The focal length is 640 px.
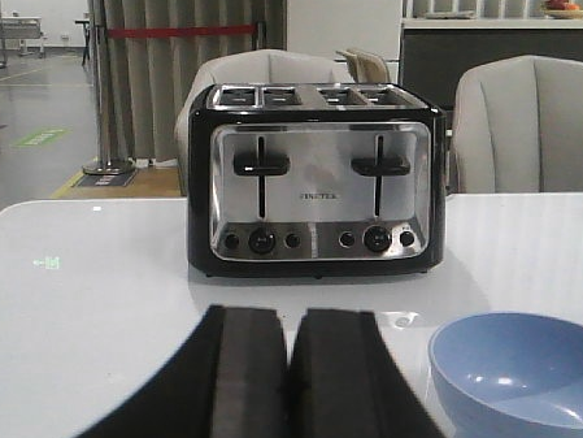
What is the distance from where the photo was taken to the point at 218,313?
0.110m

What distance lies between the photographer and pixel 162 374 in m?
0.090

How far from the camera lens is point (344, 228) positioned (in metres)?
0.643

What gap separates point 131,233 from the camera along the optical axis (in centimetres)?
80.2

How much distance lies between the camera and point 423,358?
523 mm

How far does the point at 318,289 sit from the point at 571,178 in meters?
1.071

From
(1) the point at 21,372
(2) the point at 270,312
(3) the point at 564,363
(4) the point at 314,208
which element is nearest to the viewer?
(2) the point at 270,312

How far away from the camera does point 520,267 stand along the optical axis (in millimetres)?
704

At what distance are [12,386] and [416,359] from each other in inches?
12.29

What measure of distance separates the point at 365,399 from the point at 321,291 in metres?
0.552

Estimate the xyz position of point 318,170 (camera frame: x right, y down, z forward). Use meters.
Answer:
(0.027, -0.047, 0.623)

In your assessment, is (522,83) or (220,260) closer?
(220,260)

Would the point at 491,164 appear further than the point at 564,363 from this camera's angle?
Yes

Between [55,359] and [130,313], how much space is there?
0.089 m

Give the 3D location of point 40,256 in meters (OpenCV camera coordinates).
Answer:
(-0.284, 0.043, 0.726)

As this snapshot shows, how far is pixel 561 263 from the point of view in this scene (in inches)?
28.20

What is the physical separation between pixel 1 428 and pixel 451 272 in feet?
1.497

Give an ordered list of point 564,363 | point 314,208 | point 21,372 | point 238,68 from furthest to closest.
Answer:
point 238,68 > point 314,208 > point 21,372 > point 564,363

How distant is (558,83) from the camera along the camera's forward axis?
149.7 centimetres

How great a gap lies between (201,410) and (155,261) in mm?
647

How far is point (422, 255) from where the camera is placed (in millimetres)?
654

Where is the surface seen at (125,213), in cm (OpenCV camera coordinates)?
(-22.8, -0.7, 87.5)

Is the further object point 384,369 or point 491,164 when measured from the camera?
point 491,164
